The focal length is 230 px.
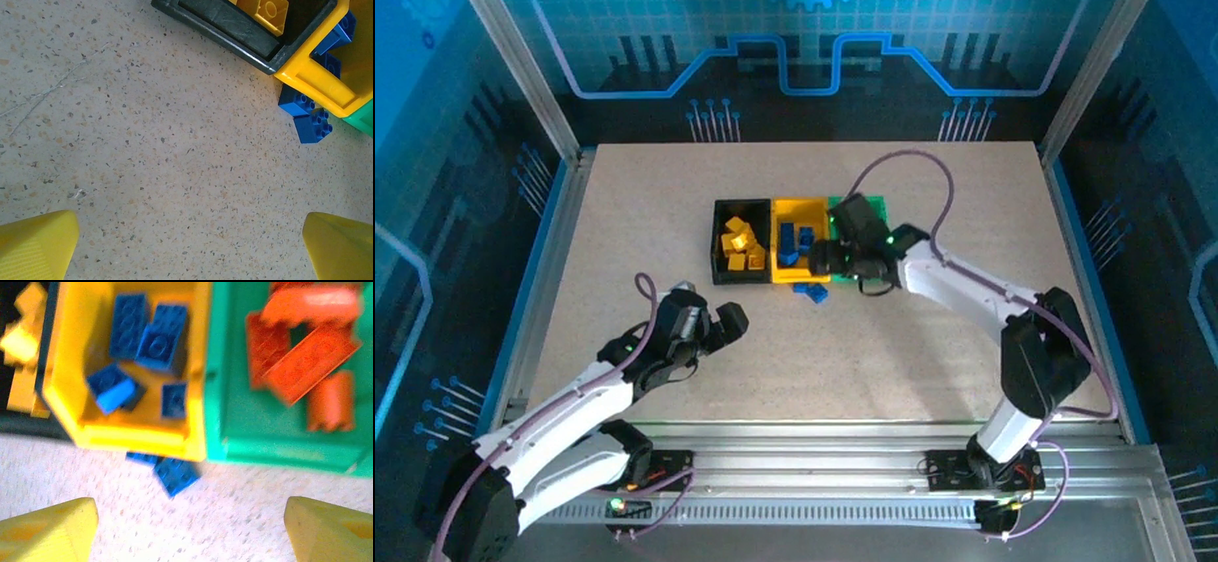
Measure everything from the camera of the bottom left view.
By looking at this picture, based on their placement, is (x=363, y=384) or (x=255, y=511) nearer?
(x=363, y=384)

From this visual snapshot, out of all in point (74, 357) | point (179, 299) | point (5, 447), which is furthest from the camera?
point (5, 447)

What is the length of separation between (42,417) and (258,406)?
0.20 m

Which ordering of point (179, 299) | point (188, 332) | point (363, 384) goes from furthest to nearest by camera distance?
point (179, 299), point (188, 332), point (363, 384)

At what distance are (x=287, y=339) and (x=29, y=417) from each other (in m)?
0.25

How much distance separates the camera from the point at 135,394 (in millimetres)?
210

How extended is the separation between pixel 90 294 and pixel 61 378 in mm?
83

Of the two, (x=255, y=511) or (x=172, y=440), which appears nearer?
(x=172, y=440)

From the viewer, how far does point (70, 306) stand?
17.6 cm

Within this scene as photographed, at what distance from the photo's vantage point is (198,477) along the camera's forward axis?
0.22 m

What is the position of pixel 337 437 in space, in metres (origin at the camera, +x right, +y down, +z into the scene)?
(0.116, 0.010, 0.175)

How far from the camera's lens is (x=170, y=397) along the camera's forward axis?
20.4cm

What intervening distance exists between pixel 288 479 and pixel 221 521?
0.07 metres

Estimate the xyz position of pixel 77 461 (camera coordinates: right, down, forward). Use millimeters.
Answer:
(-120, 41, 249)

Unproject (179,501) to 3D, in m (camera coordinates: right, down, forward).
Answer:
(-0.007, 0.074, 0.219)

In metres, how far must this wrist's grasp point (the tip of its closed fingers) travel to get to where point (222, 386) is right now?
0.09

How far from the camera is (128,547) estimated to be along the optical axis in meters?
0.23

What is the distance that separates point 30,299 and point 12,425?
0.14 meters

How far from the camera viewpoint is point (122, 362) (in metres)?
0.24

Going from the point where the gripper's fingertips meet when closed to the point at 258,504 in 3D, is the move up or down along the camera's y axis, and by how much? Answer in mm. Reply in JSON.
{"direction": "down", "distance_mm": 36}

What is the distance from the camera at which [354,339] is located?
0.17 m

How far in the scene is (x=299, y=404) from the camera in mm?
199

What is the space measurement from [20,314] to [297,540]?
1.105 ft

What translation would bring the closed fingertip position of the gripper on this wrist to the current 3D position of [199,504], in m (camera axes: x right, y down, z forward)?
(0.010, 0.040, 0.122)

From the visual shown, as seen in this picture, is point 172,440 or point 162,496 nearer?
point 172,440

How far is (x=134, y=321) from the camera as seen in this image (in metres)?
0.22

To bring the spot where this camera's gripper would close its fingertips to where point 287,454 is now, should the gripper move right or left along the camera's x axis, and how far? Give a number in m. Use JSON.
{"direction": "right", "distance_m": 0.071}
